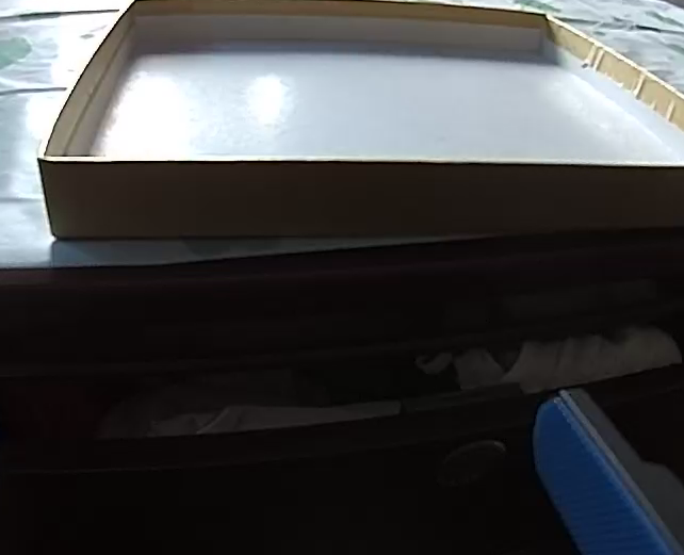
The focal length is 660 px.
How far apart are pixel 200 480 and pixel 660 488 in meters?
0.15

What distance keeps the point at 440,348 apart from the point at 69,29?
0.38 meters

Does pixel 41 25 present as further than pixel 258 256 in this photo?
Yes

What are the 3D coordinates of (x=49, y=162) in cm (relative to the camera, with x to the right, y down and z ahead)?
(-9.5, -3.6, 19.4)

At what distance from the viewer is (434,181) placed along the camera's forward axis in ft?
0.72

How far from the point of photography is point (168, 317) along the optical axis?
21.6cm

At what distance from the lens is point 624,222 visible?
9.75 inches

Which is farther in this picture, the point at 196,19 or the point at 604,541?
the point at 196,19

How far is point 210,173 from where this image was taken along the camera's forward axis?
0.20 meters

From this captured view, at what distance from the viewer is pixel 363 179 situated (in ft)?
0.71

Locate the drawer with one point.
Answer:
[389,390]

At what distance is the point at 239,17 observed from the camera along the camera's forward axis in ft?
1.38

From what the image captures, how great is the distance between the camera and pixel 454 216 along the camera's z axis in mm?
232

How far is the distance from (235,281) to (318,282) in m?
0.03

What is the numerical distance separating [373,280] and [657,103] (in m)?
0.22

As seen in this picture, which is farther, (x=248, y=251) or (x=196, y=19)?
(x=196, y=19)

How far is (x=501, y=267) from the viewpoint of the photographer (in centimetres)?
23.5

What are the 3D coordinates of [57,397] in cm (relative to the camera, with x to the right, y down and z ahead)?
(-10.1, 4.5, 21.6)
